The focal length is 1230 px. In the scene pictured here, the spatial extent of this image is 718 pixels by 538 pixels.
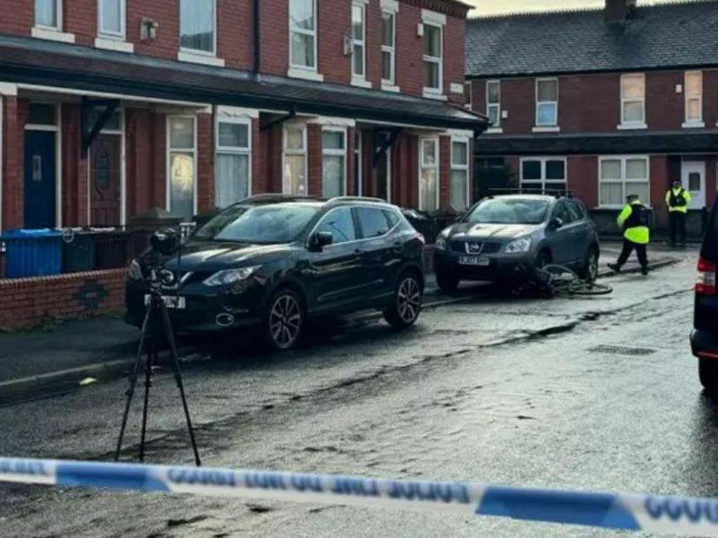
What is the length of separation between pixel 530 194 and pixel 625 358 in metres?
10.5

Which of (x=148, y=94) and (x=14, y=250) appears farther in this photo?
(x=148, y=94)

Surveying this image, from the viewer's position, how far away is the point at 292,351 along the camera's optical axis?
44.3ft

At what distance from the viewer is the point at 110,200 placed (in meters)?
19.7

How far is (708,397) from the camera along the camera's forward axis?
34.1 ft

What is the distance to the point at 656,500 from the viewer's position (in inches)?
124

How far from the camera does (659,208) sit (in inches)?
1779

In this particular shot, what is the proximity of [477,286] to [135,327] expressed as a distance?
895 centimetres

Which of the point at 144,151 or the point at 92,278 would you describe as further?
the point at 144,151

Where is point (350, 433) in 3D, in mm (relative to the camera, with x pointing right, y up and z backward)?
(-62, -1170, -8719)

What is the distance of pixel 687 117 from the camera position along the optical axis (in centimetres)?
4573

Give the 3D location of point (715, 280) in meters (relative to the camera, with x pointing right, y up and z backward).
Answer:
(2.86, -0.09, -9.81)

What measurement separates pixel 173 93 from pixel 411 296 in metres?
5.78

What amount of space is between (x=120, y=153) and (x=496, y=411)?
11.8m

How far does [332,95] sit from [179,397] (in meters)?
14.7

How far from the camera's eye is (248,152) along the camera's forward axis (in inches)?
879

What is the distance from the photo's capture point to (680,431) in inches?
350

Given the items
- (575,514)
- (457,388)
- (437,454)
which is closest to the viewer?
(575,514)

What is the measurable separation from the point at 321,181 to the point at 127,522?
18644mm

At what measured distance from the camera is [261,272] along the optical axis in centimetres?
1319

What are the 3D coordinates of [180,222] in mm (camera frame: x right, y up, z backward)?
(-2710, 704, -18583)

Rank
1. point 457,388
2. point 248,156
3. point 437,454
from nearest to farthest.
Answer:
1. point 437,454
2. point 457,388
3. point 248,156

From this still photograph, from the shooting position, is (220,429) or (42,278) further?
(42,278)
